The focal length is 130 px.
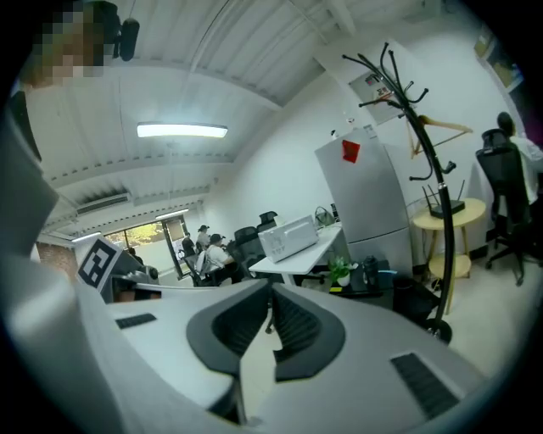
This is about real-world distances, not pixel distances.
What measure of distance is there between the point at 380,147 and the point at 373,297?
1020 mm

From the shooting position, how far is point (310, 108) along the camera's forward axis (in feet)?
4.718

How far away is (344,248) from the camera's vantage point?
1.489 meters

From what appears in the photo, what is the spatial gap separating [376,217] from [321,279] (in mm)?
1192

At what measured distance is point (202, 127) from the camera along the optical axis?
1346 millimetres

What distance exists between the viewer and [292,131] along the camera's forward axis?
1.731 metres

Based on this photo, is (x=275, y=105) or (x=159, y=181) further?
(x=159, y=181)

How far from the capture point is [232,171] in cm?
306.7

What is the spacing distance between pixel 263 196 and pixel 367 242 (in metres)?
1.926

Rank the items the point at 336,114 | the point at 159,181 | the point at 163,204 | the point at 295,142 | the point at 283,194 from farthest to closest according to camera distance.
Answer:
the point at 163,204 > the point at 159,181 > the point at 283,194 > the point at 295,142 > the point at 336,114

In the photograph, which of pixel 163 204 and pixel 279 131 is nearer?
pixel 279 131

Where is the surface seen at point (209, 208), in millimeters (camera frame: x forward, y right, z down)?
(4539, -2286, -212)

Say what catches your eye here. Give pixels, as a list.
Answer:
- pale wooden hanger (441,126)

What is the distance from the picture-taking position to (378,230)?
0.823 meters

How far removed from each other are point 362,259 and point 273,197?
1.701 m

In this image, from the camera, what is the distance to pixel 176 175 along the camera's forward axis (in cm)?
275.7

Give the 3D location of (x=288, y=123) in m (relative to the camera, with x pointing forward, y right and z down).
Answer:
(1.730, 0.280, -1.419)

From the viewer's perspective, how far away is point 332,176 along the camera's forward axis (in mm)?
949
